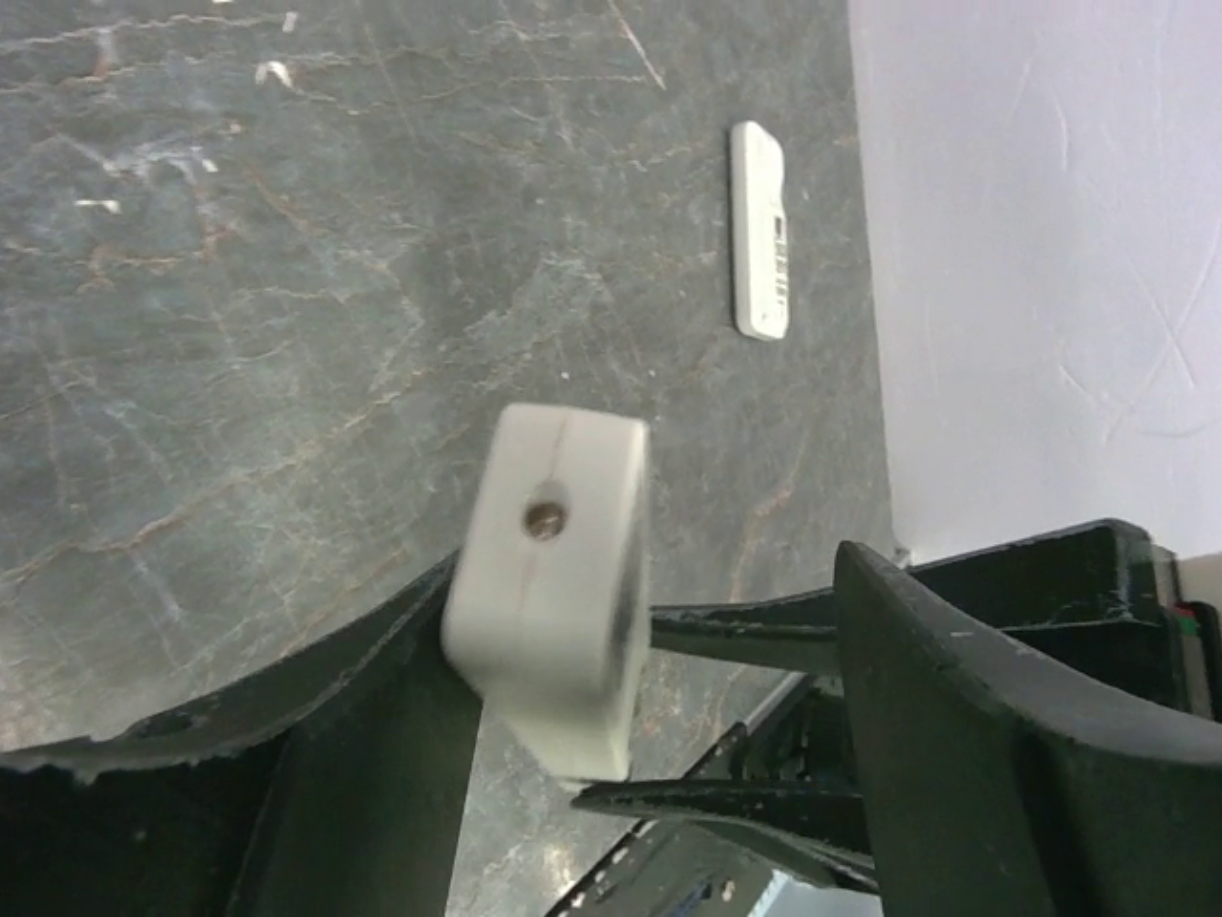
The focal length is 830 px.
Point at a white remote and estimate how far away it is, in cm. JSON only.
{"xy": [758, 157], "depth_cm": 50.9}
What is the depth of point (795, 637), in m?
0.187
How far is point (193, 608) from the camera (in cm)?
22.6
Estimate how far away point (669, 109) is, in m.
0.451
